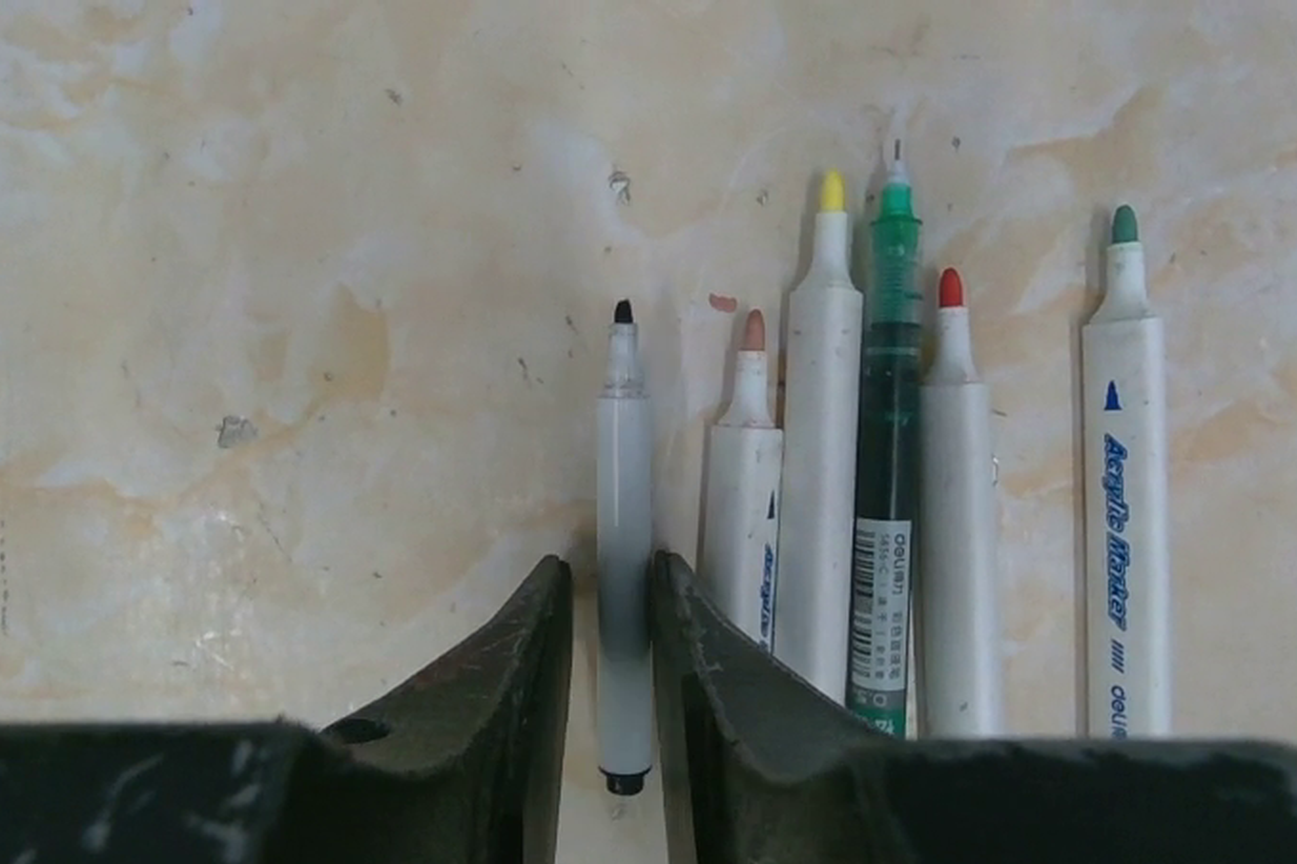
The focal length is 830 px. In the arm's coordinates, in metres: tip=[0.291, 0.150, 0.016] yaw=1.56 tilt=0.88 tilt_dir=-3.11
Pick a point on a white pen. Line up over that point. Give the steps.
White pen: pixel (620, 409)
Where the gripper would land: (613, 576)
Gap right in the image ≈ 0.002 m
Gap up in the image ≈ 0.029 m
Image right, in the arm's axes = (cos(yaw), sin(yaw)) = (cos(1.56), sin(1.56)) = (0.011, 1.000)
Image up, in the arm's axes = (-sin(yaw), cos(yaw)) = (-1.000, 0.011)
Move = gap right × image right + gap up × image up = 0.002 × (0.011, 1.000) + 0.029 × (-1.000, 0.011) = (-0.029, 0.002) m
Goal = tip + move = (0.291, 0.150) + (-0.029, 0.002) = (0.262, 0.152) m
Distance to move = √((-0.029)² + 0.002²) = 0.029 m
Lined up before the move (within 0.02 m)? 0.029 ≥ 0.02, so no
